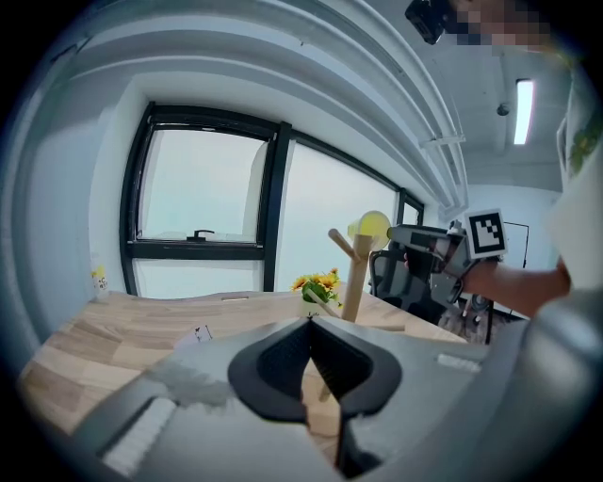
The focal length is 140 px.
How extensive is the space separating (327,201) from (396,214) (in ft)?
3.698

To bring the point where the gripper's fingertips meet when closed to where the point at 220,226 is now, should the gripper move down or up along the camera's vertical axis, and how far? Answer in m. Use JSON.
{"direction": "up", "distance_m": 0.158}

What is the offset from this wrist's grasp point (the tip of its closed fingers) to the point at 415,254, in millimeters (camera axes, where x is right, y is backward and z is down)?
(187, -103, -33)

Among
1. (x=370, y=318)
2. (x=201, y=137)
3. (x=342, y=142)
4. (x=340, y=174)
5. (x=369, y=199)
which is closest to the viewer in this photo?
(x=370, y=318)

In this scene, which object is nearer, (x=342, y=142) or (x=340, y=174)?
(x=342, y=142)

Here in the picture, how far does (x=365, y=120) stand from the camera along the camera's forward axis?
2.691 ft

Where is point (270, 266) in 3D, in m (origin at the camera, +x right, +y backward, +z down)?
(-0.218, -0.912, 0.158)

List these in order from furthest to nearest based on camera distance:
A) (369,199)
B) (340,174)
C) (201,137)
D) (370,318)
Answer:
(369,199), (340,174), (201,137), (370,318)

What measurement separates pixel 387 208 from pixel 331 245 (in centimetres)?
97.1

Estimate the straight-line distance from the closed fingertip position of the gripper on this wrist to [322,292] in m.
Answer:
0.389

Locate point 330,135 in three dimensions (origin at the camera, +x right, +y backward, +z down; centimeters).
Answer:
(19.1, -88.9, -79.4)

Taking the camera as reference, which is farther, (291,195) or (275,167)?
(291,195)

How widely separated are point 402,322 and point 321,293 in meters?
0.396

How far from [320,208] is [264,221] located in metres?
0.491

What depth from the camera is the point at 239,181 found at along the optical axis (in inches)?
32.37

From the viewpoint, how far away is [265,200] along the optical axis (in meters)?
0.858

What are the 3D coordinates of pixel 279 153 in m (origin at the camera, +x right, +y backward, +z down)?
(-0.159, -0.818, -0.573)

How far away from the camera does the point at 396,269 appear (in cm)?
66.6

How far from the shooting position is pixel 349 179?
1.232 metres

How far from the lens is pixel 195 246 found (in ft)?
2.332

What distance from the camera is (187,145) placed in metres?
0.617

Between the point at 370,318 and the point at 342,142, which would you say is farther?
the point at 342,142

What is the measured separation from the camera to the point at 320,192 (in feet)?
3.651

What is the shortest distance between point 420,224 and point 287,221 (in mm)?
2396

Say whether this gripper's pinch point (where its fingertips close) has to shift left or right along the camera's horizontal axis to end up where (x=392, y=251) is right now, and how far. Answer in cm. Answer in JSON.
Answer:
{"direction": "right", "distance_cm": 45.6}

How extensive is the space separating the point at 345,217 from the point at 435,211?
1.958 m

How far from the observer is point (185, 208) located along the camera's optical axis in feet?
2.289
